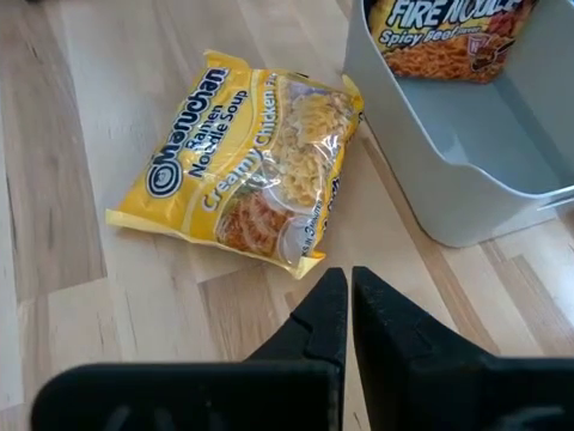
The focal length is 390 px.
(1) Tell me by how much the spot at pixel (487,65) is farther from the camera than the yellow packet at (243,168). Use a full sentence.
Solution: The offset in depth of the spot at pixel (487,65) relative to the yellow packet at (243,168) is 3.0 inches.
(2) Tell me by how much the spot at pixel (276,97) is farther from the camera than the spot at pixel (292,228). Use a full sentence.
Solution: The offset in depth of the spot at pixel (276,97) relative to the spot at pixel (292,228) is 1.3 inches.
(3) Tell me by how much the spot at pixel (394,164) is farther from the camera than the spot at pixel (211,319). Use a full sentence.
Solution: The offset in depth of the spot at pixel (394,164) relative to the spot at pixel (211,319) is 1.8 inches.
